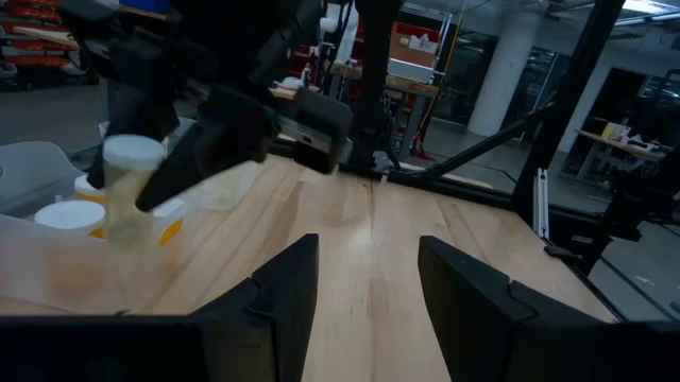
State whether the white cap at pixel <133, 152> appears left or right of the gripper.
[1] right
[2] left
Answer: [2]
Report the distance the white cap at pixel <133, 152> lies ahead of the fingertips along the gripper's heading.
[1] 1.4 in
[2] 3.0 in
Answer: [2]
